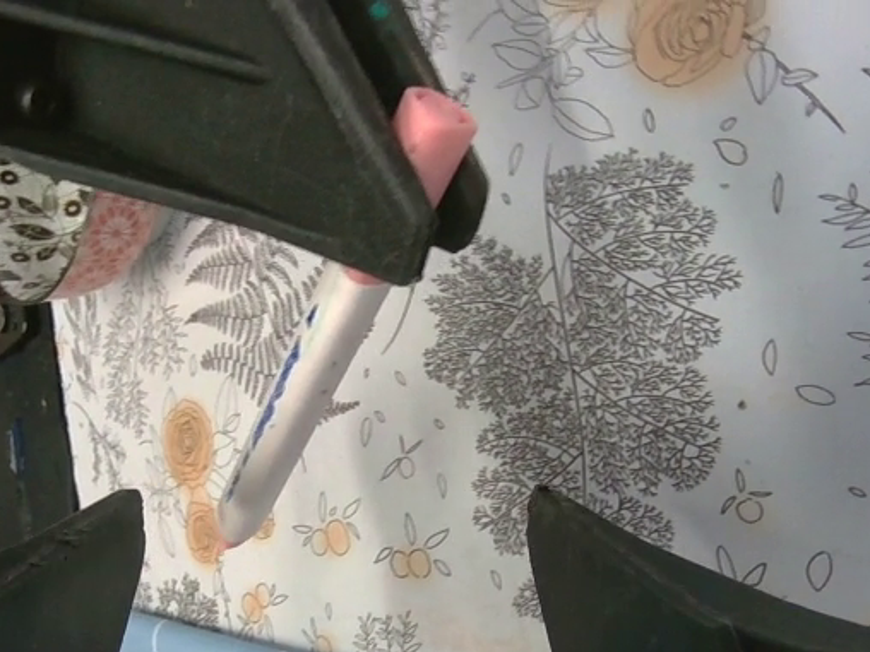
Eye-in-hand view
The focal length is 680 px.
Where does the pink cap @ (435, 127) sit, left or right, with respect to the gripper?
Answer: right
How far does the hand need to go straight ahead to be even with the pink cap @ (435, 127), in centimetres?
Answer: 1.4 centimeters
